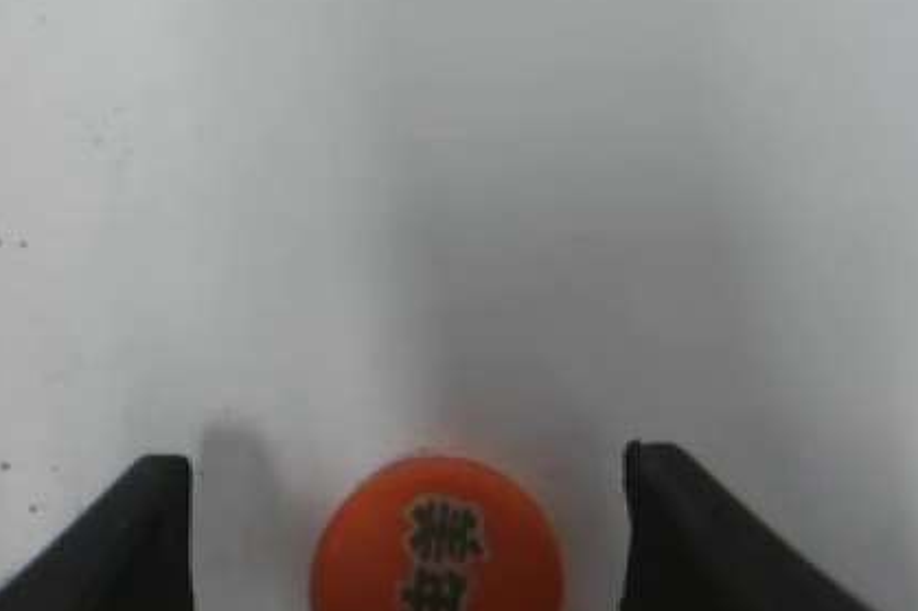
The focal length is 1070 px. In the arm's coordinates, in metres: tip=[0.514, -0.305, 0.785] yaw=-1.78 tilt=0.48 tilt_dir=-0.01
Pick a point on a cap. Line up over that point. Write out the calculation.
Cap: at (437, 585)
Spot straight below the gripper: (409, 538)
Error right in the picture ≈ 0.004 m
Error up in the picture ≈ -0.004 m
Picture right, in the arm's axes = (cos(yaw), sin(yaw)) = (cos(-1.78), sin(-1.78)) = (-0.208, -0.978)
Picture up, in the arm's axes = (-sin(yaw), cos(yaw)) = (0.978, -0.208)
Move = error right × picture right + error up × picture up = 0.004 × (-0.208, -0.978) + (-0.004) × (0.978, -0.208) = (-0.005, -0.003) m
Target = tip + move = (0.514, -0.305) + (-0.005, -0.003) = (0.509, -0.308) m
Distance to move = √((-0.005)² + (-0.003)²) = 0.006 m
Lined up before moving (within 0.02 m)? 0.006 < 0.02, so yes
